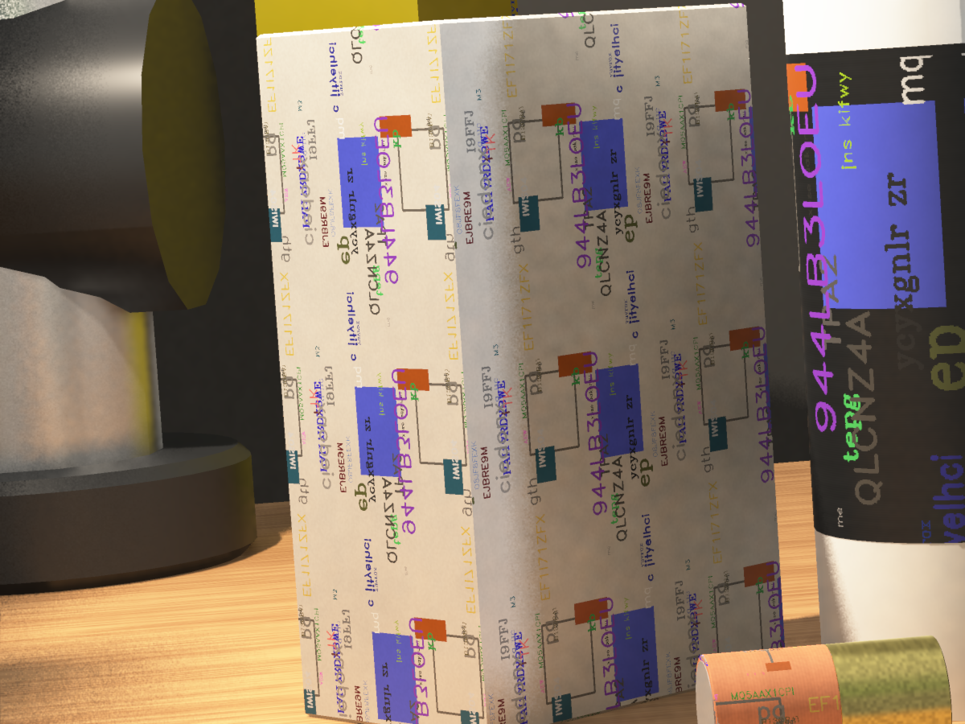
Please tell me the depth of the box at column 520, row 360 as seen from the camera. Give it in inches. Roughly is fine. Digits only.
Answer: 31
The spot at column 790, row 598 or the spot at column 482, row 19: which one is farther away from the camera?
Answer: spot at column 790, row 598
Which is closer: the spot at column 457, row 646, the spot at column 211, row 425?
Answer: spot at column 457, row 646
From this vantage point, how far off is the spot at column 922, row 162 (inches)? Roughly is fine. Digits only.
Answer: 30
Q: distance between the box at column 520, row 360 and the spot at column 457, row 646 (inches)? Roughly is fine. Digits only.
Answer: 3
